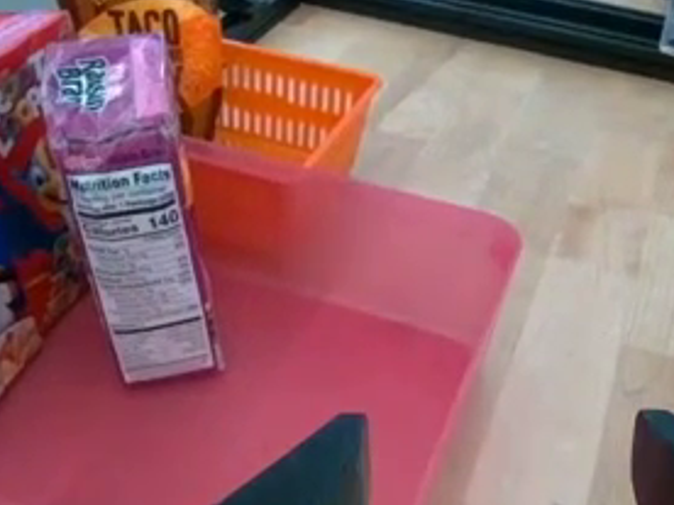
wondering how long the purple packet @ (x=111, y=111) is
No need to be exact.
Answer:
128 mm.
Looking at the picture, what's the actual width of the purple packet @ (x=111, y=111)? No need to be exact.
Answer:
36 mm.
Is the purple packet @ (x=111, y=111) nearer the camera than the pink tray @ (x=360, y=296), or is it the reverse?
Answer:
The purple packet.
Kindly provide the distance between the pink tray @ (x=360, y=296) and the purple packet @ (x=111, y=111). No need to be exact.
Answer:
151 mm.
